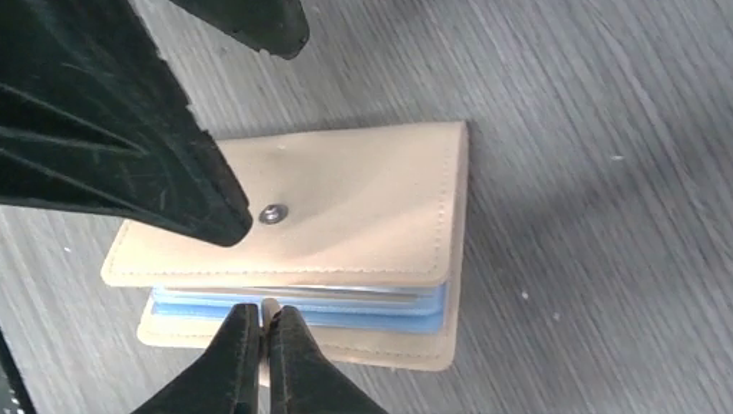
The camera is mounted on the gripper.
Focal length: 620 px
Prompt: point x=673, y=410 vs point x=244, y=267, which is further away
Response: My answer is point x=673, y=410.

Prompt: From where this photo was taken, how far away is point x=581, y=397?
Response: Its depth is about 21 centimeters.

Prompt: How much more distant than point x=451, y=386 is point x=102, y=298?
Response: 4 centimeters, approximately.

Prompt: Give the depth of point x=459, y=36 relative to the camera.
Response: Around 21 centimeters.

